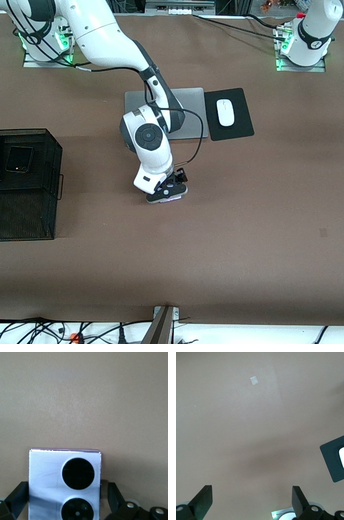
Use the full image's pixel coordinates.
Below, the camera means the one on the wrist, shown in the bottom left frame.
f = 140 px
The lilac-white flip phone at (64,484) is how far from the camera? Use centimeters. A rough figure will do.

14 centimetres

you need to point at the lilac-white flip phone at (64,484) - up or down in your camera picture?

Up

